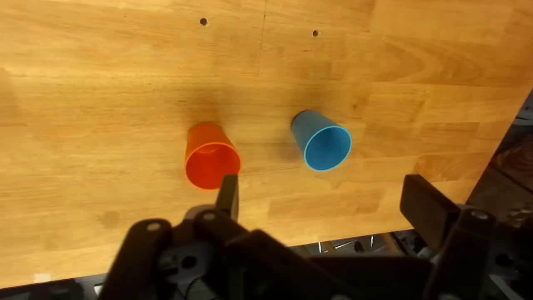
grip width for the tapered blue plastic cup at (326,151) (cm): 7.2
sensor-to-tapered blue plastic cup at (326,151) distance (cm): 49.3
